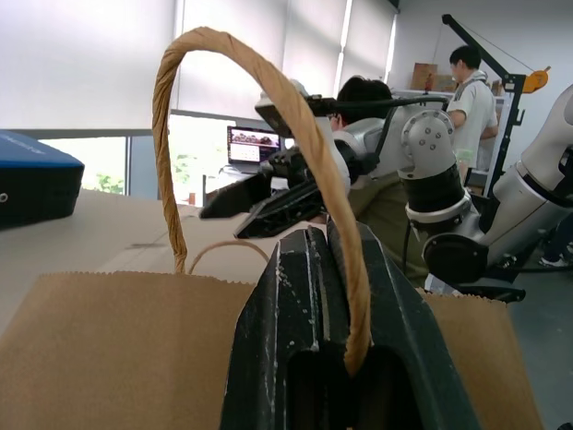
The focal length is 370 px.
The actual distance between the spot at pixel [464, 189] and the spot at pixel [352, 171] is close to 14.7 cm.
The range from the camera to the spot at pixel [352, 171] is 33.8 cm.
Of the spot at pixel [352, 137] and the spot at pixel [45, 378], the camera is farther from the spot at pixel [352, 137].
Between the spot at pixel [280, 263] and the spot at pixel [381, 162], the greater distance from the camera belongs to the spot at pixel [381, 162].
